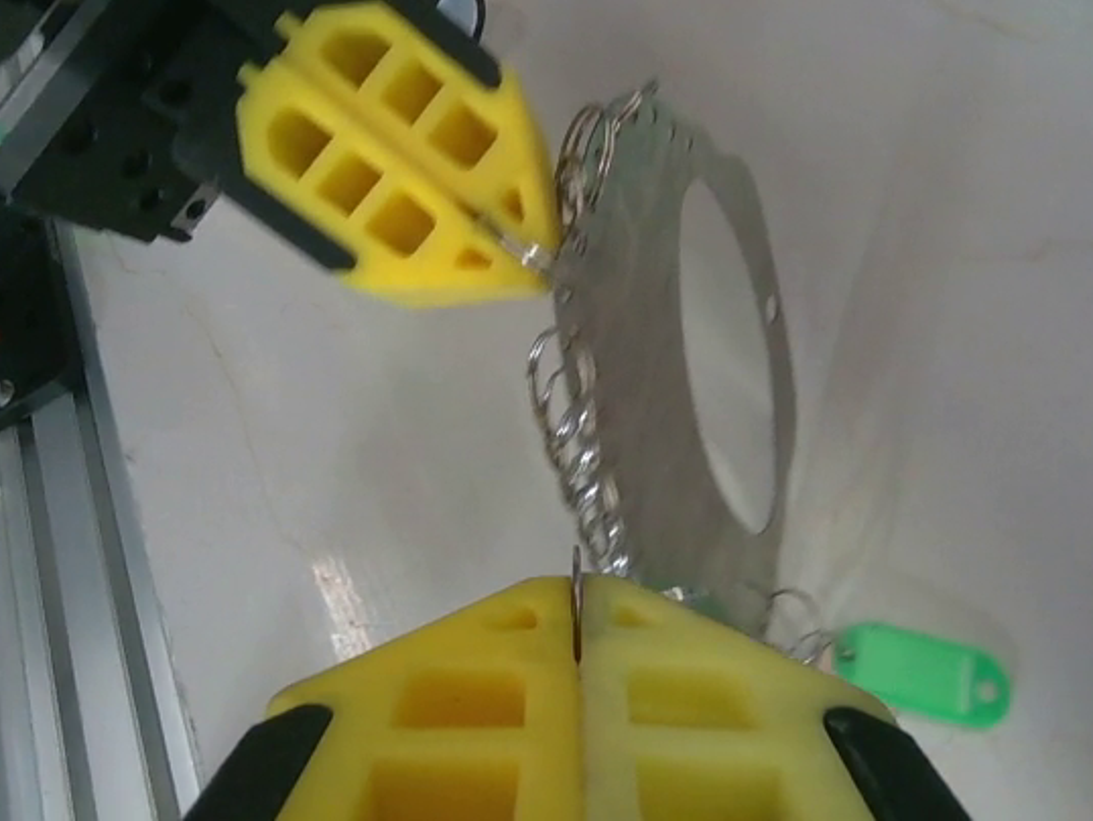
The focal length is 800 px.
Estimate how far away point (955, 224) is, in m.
0.301
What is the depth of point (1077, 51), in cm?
32.3
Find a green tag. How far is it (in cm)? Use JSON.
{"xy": [943, 679], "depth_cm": 23.3}
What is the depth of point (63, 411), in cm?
36.6
